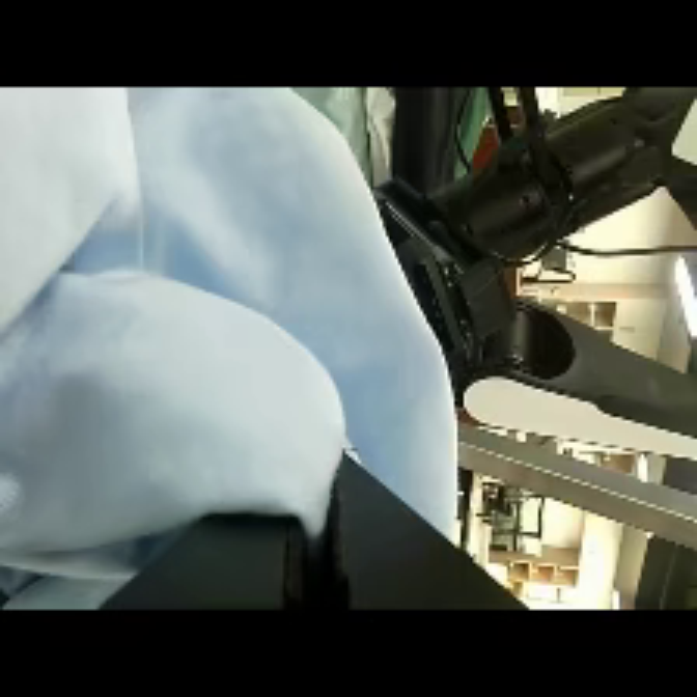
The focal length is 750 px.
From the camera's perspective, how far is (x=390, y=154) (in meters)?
0.672

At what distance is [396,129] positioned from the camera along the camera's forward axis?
65.6 centimetres

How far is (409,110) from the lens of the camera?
64.3 centimetres

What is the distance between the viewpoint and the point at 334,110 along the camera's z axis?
543 mm

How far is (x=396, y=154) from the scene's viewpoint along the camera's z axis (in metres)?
0.669

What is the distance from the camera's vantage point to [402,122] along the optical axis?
0.650 metres
